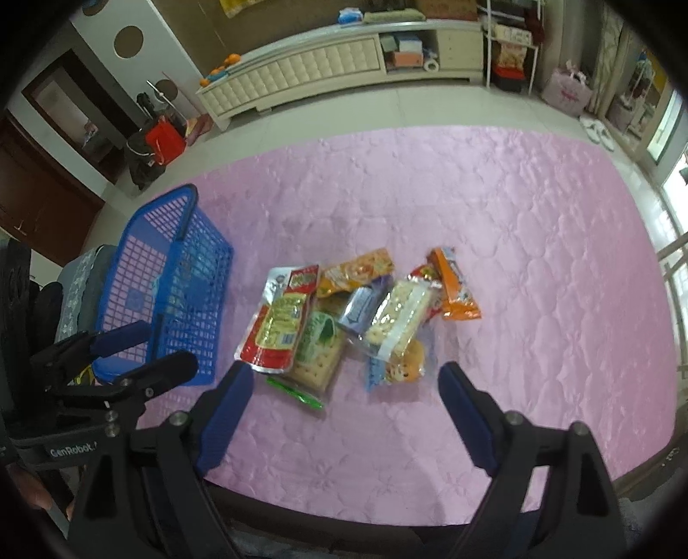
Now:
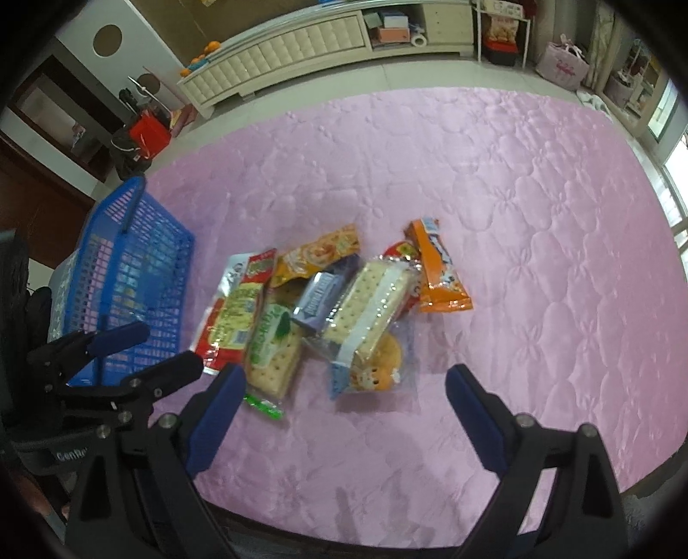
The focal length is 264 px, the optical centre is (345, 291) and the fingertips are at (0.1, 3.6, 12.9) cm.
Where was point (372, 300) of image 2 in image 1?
[403, 311]
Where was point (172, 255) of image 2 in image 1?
[215, 264]
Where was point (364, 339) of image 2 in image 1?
[399, 340]
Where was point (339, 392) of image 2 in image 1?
[375, 384]
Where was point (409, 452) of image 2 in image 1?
[429, 437]
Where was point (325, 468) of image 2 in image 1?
[356, 453]
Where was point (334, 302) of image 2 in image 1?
[373, 311]
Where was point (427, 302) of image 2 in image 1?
[447, 312]
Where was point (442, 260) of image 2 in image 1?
[458, 281]
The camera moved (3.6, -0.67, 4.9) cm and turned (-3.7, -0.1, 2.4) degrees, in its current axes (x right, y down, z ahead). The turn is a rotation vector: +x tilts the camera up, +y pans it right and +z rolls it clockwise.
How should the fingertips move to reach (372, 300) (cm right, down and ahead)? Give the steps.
Match in image 1: (403, 311)
Lens distortion: small
Without the rotation = (403, 311) rotated by (3.7, 0.1, -2.4) degrees = (404, 291)
Parallax in x = 404 − 372 = 32 px
Pixels from centre = 404 − 345 = 59 px
Depth = (focal length × move right − pixels from centre × move ahead) ÷ parallax = (264 × 3.6 − 59 × 4.9) ÷ 32 = (950.4 − 289.1) ÷ 32 = 661.3 ÷ 32 = 20.7 cm
Right of the camera = (x − centre x) × depth ÷ focal length = (372 − 345) × 20.7 ÷ 264 = 2.1 cm
Down from the camera = (y − centre y) × depth ÷ focal length = (300 − 291) × 20.7 ÷ 264 = 0.7 cm
From the fingertips = (right, down, depth) − fingertips = (2.1, 0.7, 20.7) − (0.1, 3.6, 12.9) = (2.0, -2.9, 7.8) cm
Between the fingers? no
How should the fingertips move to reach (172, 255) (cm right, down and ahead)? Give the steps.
Match in image 1: (215, 264)
Lens distortion: too large to triangulate
Estimated depth ≈ 27.0 cm
Right of the camera ≈ -21.0 cm
Down from the camera ≈ -4.4 cm
From the fingertips = (right, down, depth) − fingertips = (-21.0, -4.4, 27.0) − (0.1, 3.6, 12.9) = (-21.1, -8.0, 14.1) cm
Between the fingers? no
